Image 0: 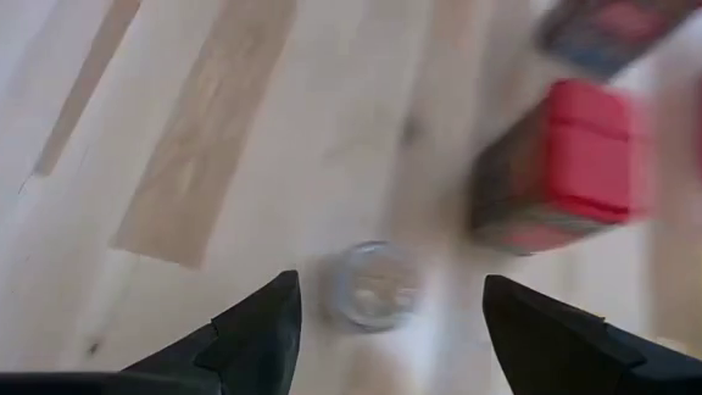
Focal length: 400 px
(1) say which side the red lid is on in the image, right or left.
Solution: Right.
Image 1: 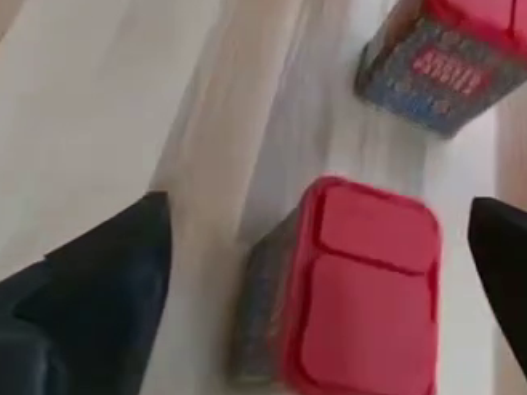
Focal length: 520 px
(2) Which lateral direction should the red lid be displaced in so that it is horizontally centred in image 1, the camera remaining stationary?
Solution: Left.
